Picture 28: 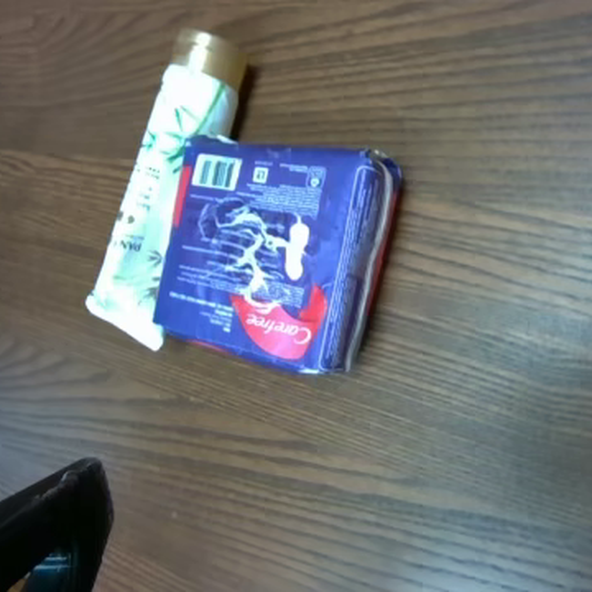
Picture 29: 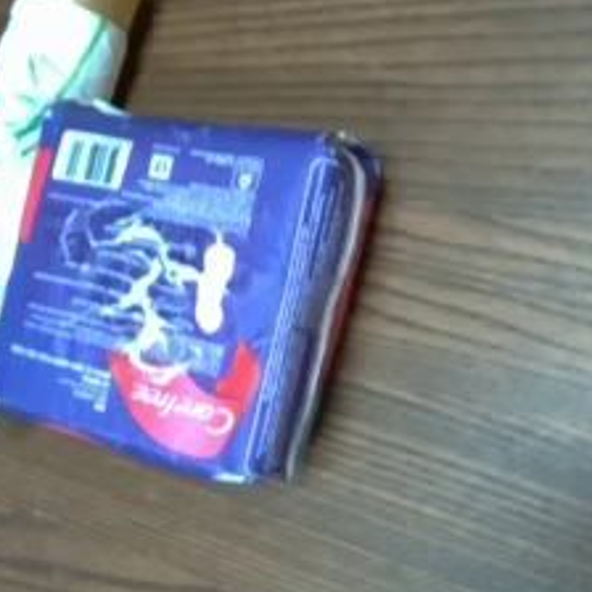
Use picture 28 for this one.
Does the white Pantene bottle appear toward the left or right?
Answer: left
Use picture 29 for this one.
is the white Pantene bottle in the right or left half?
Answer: left
